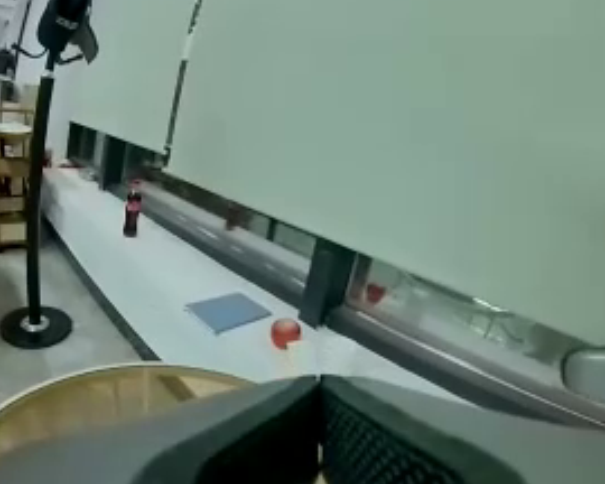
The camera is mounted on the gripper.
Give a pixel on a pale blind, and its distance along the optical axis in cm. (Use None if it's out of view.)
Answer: (500,21), 56.7 cm
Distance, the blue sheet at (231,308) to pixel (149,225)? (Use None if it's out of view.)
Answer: 81.5 cm
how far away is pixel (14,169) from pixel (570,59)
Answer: 275.8 cm
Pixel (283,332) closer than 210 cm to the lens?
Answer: yes
